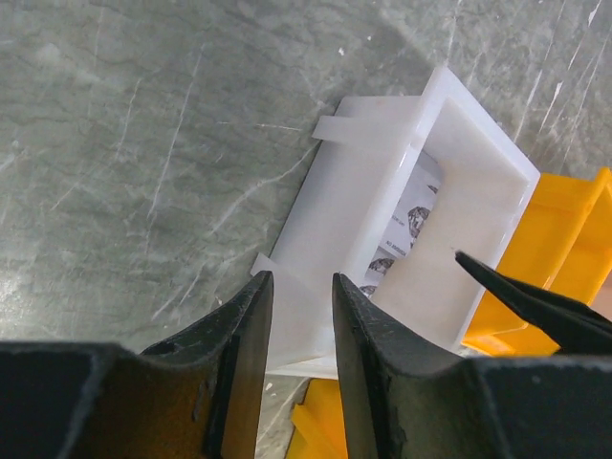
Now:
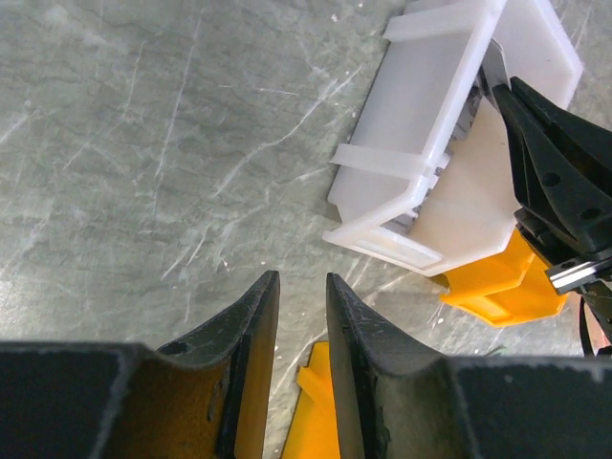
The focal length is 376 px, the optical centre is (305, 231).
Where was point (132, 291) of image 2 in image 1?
[121, 331]
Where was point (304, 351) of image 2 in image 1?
[299, 388]
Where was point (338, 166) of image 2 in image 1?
hidden
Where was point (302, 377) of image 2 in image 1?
[296, 415]
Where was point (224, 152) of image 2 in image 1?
[221, 189]
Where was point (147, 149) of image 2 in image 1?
[140, 188]
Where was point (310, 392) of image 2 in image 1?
[303, 432]
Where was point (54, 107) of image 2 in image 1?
[42, 147]
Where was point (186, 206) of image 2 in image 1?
[180, 244]
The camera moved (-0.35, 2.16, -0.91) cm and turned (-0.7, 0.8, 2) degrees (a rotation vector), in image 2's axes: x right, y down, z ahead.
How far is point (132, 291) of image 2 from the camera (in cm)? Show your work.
Match in image 1: (121, 331)
Lens distortion: small
With the camera's turn undone = (121, 331) rotated by (0.7, -0.8, -2) degrees = (119, 333)
Shift in y = 333 - 291 = 42 px
Pixels from centre = 333 - 231 = 102 px
Depth = (focal length · move down - pixels from centre · move ahead) / shift = (376 · 2.16 - 102 · (-0.91)) / 42 = (812.16 - (-92.82)) / 42 = 904.98 / 42 = 21.5 cm
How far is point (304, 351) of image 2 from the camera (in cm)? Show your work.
Match in image 1: (299, 388)
Lens distortion: small
With the camera's turn undone = (299, 388) rotated by (0.7, -0.8, -2) degrees = (299, 383)
Shift in y = 383 - 351 = 32 px
Pixels from centre = 383 - 231 = 152 px
Depth = (focal length · move down - pixels from centre · move ahead) / shift = (376 · 2.16 - 152 · (-0.91)) / 32 = (812.16 - (-138.32)) / 32 = 950.48 / 32 = 29.7 cm
